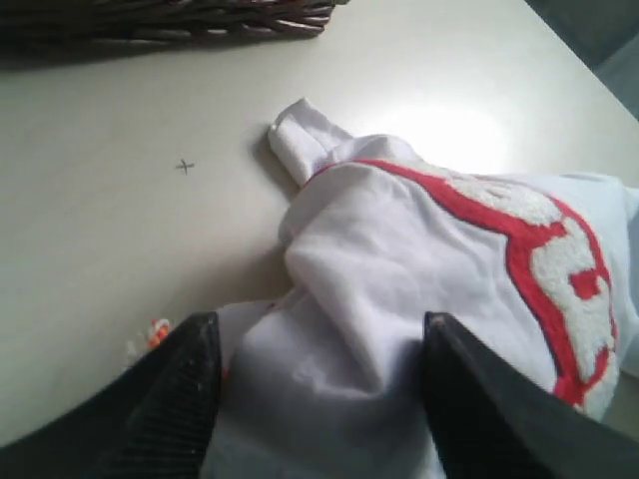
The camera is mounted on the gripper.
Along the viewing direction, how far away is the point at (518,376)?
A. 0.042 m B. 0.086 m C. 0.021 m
B

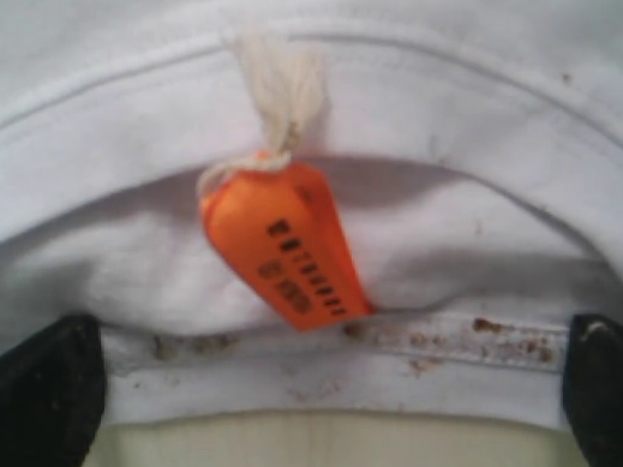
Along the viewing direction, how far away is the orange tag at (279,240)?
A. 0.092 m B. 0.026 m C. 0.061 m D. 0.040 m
A

